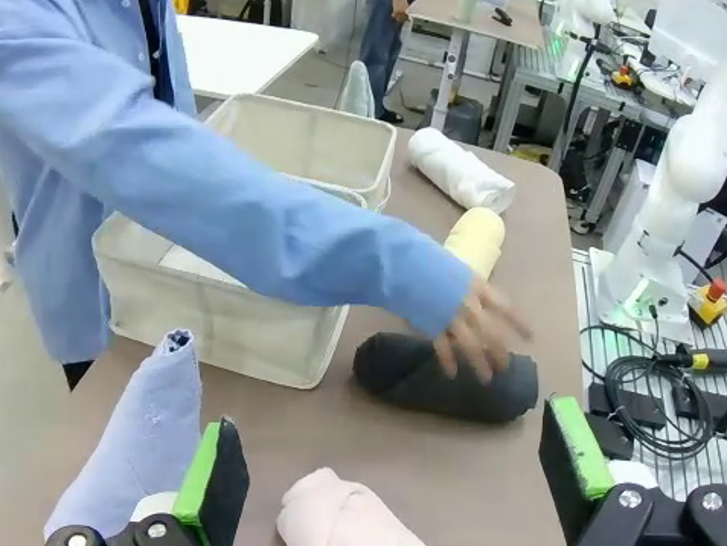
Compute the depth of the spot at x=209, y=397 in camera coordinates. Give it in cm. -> 59.7 centimeters
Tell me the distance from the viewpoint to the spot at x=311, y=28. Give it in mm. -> 3786 millimeters
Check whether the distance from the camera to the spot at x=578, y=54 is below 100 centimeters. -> no
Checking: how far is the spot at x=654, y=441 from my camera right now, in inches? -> 30.7 inches
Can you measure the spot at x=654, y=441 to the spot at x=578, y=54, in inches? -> 87.4 inches
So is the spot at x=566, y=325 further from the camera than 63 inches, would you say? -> no
